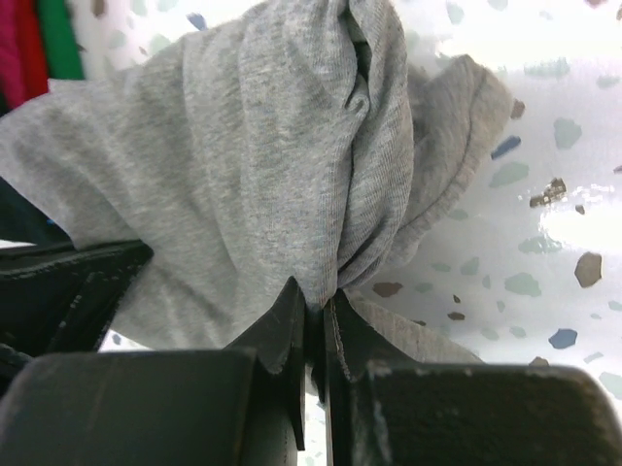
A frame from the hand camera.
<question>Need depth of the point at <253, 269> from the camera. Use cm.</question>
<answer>About 19.7 cm from the camera.</answer>
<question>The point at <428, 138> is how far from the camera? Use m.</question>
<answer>It's 0.167 m away.</answer>
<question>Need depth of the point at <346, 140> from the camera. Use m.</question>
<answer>It's roughly 0.128 m from the lens.</answer>
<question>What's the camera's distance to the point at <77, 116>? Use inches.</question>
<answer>7.4 in.</answer>
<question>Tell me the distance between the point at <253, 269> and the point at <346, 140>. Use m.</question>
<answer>0.095 m</answer>
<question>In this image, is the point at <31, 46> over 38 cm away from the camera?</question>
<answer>No</answer>
